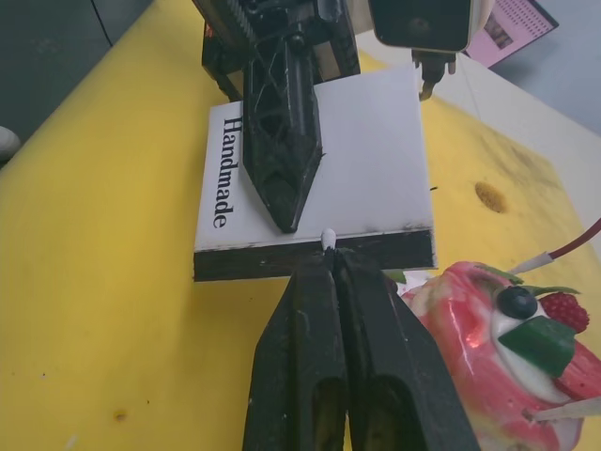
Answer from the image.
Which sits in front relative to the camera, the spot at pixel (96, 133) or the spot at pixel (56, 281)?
spot at pixel (56, 281)
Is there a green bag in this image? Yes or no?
No.
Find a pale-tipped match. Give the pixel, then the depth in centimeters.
(328, 238), 12cm
